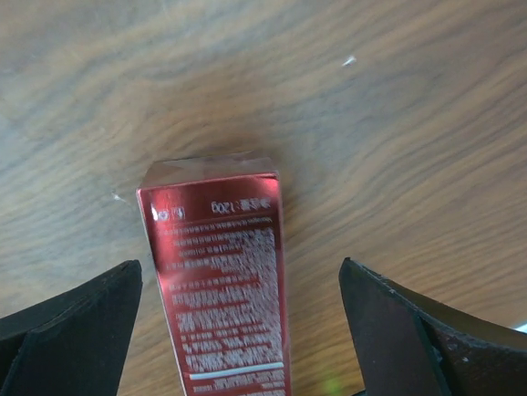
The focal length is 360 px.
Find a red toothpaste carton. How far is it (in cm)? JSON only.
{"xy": [212, 212], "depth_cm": 14.4}
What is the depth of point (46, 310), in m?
0.091
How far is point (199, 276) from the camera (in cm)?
15.6
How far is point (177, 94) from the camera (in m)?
0.162
